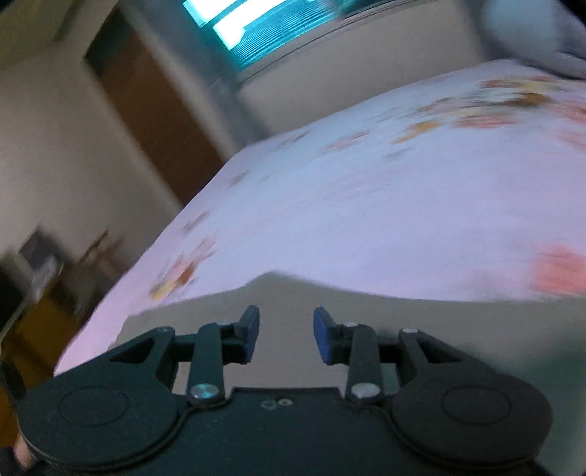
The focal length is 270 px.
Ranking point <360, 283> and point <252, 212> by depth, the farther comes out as point <252, 212>.
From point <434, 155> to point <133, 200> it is 241.4 cm.
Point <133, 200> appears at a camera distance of 212.8 cm.
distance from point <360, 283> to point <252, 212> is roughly 35.6 cm
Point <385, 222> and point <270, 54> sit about 158.9 cm from each other.
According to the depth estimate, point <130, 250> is 205.2 cm from the camera.
